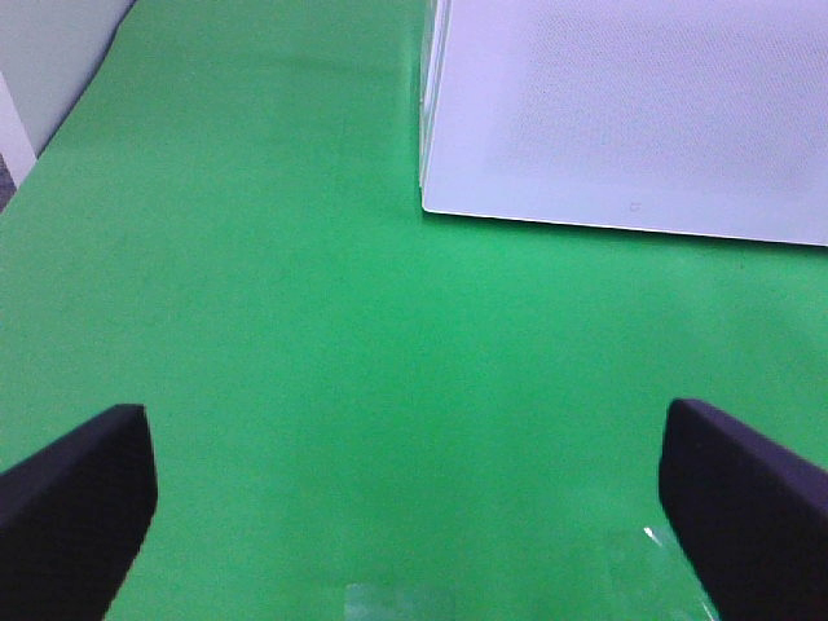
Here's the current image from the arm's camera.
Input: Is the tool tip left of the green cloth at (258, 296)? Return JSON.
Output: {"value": false}
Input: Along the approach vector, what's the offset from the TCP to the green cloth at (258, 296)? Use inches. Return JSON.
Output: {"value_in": 12.9}
